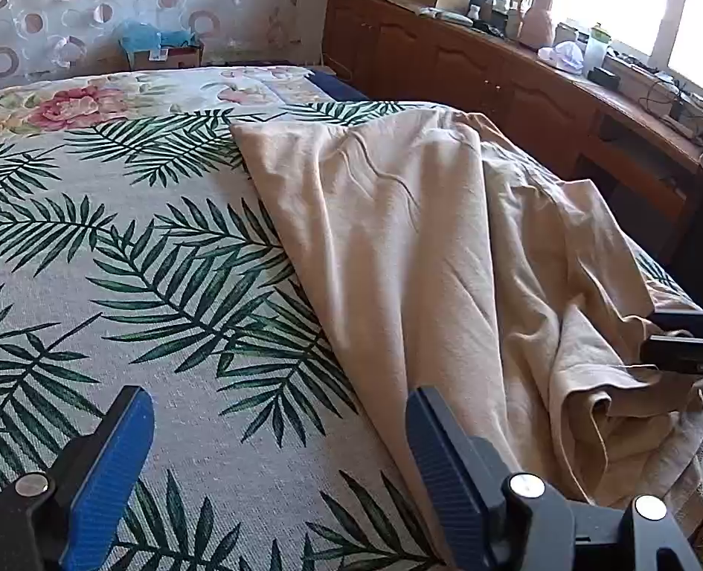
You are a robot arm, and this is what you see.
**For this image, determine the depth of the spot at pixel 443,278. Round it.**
about 9 inches

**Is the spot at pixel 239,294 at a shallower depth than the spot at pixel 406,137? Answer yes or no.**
yes

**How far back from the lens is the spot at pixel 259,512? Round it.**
about 6 inches

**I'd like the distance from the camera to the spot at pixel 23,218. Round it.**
about 9 inches

